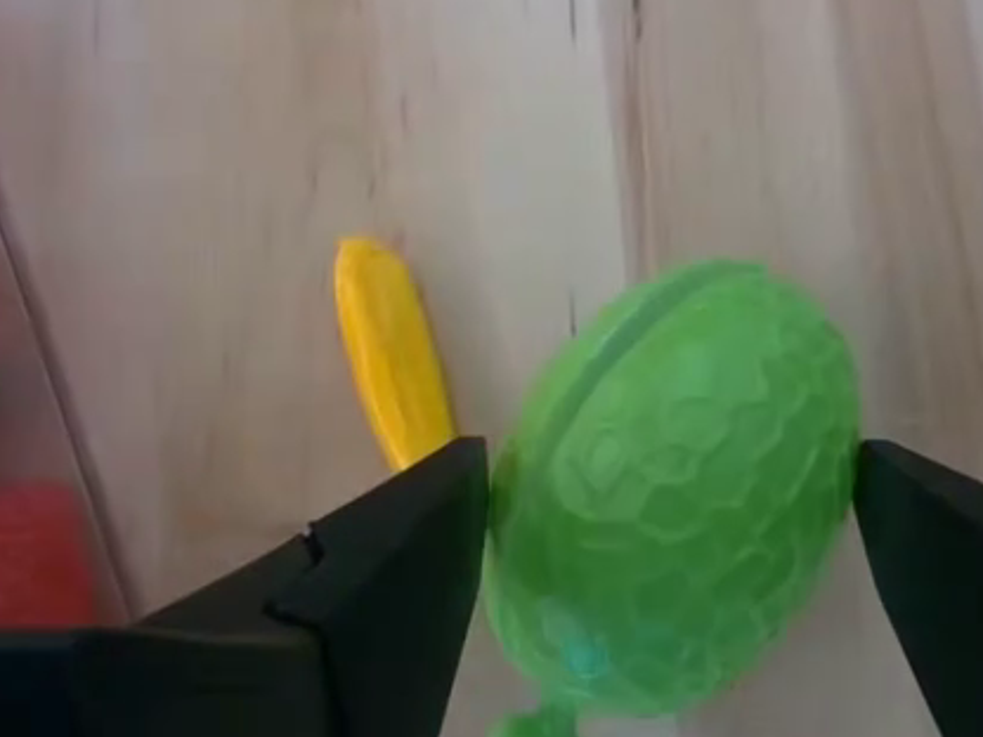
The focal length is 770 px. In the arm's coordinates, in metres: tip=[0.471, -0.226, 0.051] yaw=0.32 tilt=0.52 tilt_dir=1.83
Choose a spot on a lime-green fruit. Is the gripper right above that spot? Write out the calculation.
Lime-green fruit: at (674, 473)
Going straight down, the gripper lands at: (674, 471)
Error right in the image ≈ -0.001 m
Error up in the image ≈ -0.001 m
Image right, in the arm's axes = (cos(yaw), sin(yaw)) = (cos(0.32), sin(0.32)) = (0.949, 0.315)
Image up, in the arm's axes = (-sin(yaw), cos(yaw)) = (-0.315, 0.949)
Move = error right * image right + error up * image up = -0.001 * (0.949, 0.315) + (-0.001) * (-0.315, 0.949) = (-0.001, -0.001) m
Target = tip + move = (0.471, -0.226) + (-0.001, -0.001) = (0.470, -0.227) m
Length of the move = sqrt((-0.001)^2 + (-0.001)^2) = 0.001 m
Lined up (within 0.02 m)? 0.001 < 0.02, so yes
